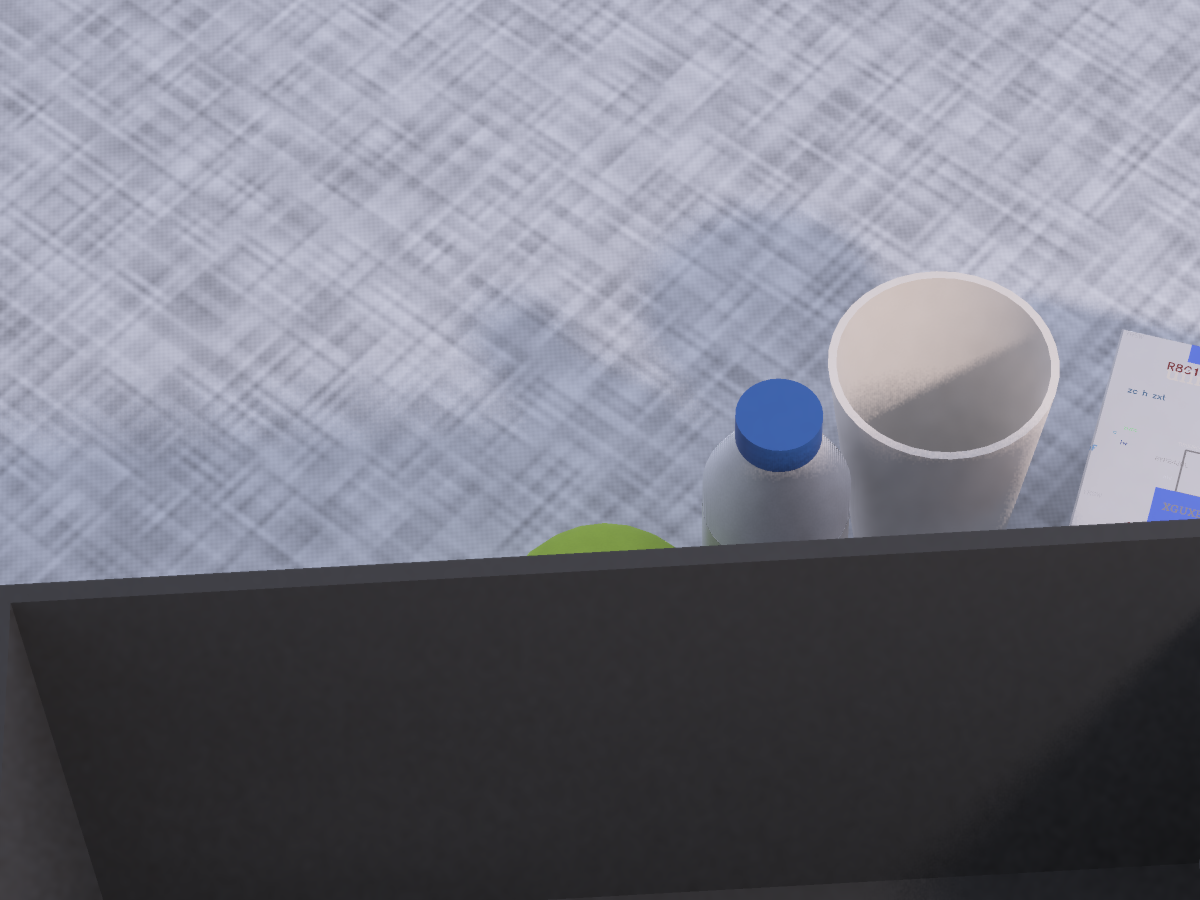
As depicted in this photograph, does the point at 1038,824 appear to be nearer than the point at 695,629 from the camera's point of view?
No

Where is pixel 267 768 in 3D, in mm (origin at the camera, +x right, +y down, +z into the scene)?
(-109, 105, 1141)

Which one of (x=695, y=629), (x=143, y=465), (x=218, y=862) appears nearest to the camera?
(x=695, y=629)

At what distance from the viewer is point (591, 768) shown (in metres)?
1.15

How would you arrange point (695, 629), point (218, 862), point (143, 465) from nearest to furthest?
point (695, 629) < point (218, 862) < point (143, 465)

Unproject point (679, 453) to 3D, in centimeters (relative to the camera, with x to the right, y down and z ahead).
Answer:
(3.1, 0.1, 134.0)

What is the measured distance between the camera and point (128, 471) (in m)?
1.34

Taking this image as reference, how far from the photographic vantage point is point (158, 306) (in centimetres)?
138.5

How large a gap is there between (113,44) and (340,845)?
0.43m

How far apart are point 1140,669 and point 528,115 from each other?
0.43 m

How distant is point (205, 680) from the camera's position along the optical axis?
1093mm

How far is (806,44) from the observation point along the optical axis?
145.4cm

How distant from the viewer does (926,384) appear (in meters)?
1.30

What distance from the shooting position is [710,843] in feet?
3.94

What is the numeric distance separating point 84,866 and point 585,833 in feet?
0.56

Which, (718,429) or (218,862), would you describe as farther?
(718,429)

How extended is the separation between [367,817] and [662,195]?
1.135ft

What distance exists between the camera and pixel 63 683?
1090mm

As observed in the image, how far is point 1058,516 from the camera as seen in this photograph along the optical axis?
1319 millimetres

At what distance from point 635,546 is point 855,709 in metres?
0.14

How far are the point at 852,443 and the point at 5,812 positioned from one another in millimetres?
360

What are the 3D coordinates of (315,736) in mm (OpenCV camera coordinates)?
(-92, 93, 1125)

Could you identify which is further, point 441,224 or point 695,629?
point 441,224
